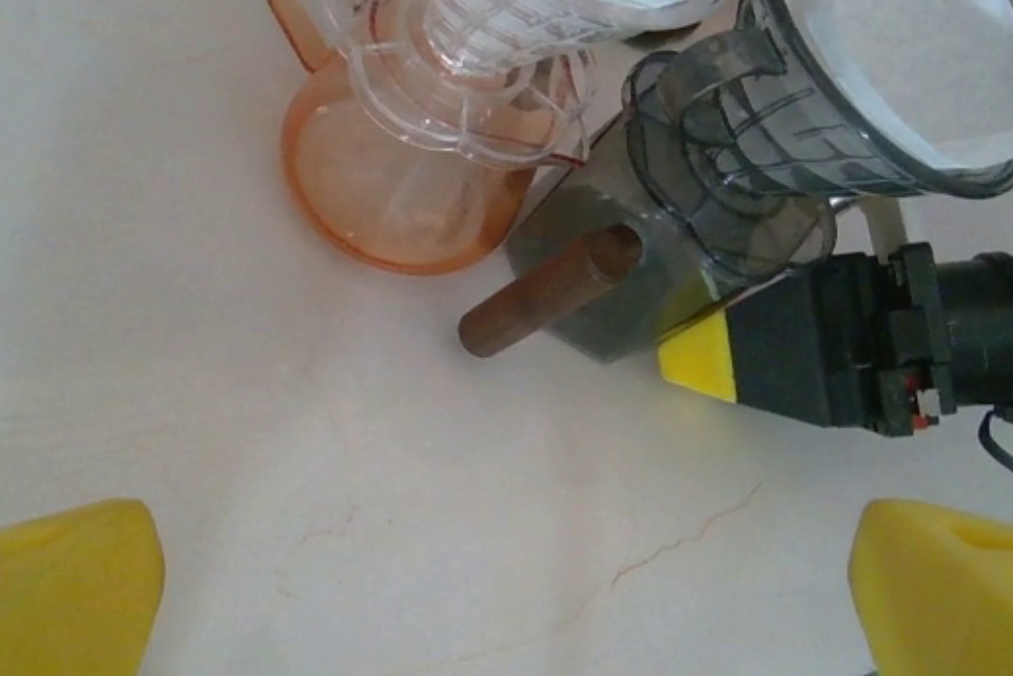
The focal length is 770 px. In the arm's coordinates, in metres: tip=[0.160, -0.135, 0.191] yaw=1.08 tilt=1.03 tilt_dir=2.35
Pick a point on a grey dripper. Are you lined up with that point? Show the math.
Grey dripper: pixel (729, 176)
Spot straight below the gripper: (255, 625)
Gap right in the picture ≈ 0.111 m
Gap up in the picture ≈ 0.125 m
Picture right, in the arm's axes = (cos(yaw), sin(yaw)) = (cos(1.08), sin(1.08)) = (0.471, 0.882)
Picture up, in the arm's axes = (-sin(yaw), cos(yaw)) = (-0.882, 0.471)
Move = gap right × picture right + gap up × picture up = 0.111 × (0.471, 0.882) + 0.125 × (-0.882, 0.471) = (-0.058, 0.157) m
New position = tip + move = (0.160, -0.135) + (-0.058, 0.157) = (0.102, 0.022) m
Distance to move = √((-0.058)² + 0.157²) = 0.167 m
Lined up (within 0.02 m)? 0.167 ≥ 0.02, so no
